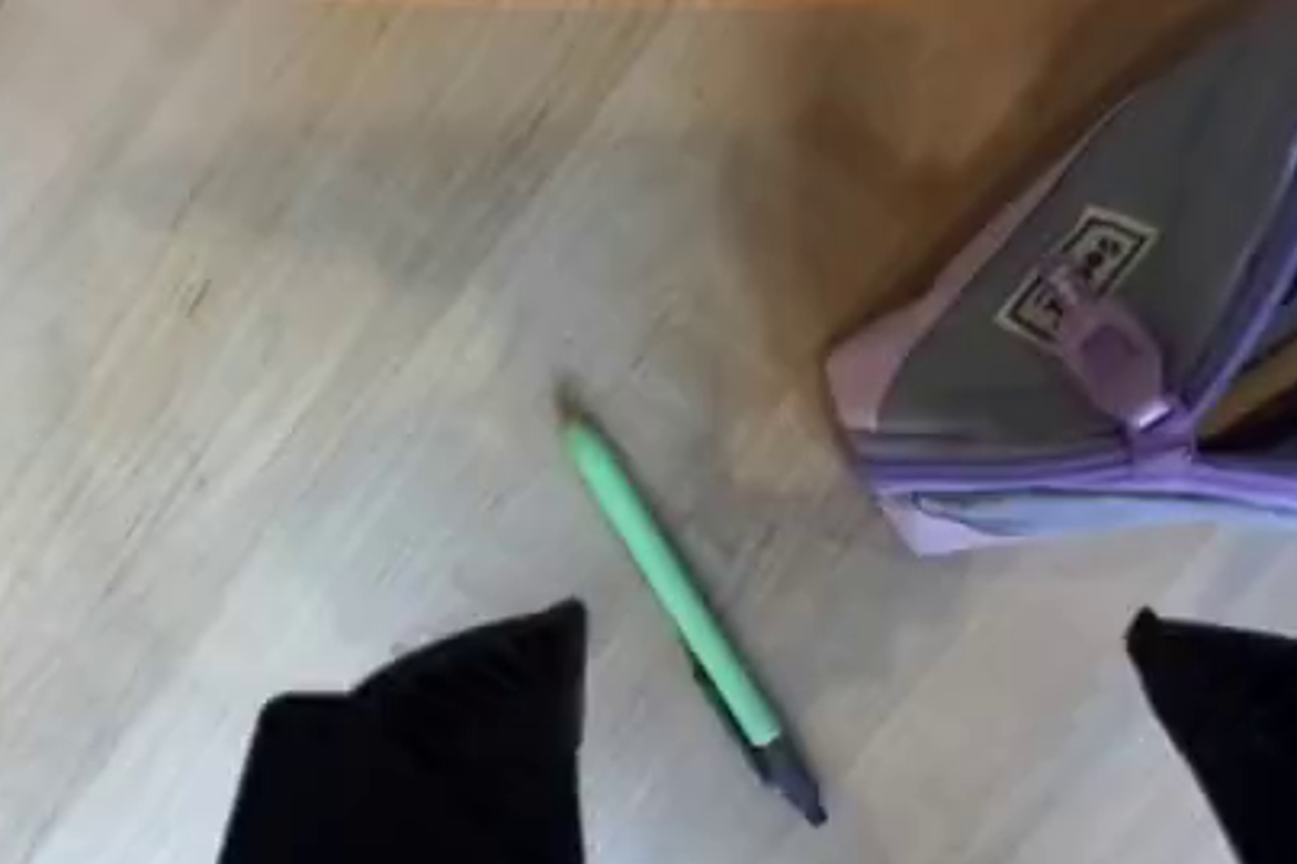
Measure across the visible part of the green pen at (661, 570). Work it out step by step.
True span ≈ 15.2 cm
Edge pixels: (558, 403), (818, 824)
Span in pixels = √((818 − 558)² + (824 − 403)²) = 495 px
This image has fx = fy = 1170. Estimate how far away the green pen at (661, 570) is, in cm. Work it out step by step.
Distance from the camera = focal length × true span ÷ span in pixels = 1170 × 15.2 ÷ 495 = 35.9 cm
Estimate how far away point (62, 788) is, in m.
0.342
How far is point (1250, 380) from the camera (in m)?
0.319
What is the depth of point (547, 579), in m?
0.347
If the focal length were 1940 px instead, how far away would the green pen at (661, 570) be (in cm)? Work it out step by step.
Distance from the camera = focal length × true span ÷ span in pixels = 1940 × 15.2 ÷ 495 = 59.6 cm
